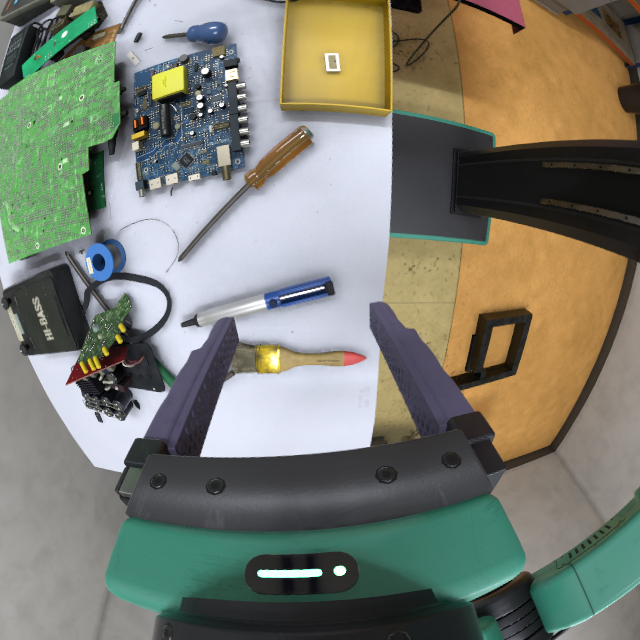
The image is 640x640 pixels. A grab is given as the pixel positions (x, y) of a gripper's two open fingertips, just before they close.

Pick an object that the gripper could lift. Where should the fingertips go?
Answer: [[248, 158], [277, 187]]

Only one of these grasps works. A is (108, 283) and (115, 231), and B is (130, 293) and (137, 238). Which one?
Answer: A

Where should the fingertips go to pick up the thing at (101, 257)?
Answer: [[101, 232], [118, 282]]

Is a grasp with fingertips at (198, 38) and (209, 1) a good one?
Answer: No

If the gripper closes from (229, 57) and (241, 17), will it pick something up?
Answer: No

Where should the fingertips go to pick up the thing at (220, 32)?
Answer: [[198, 57], [214, 19]]

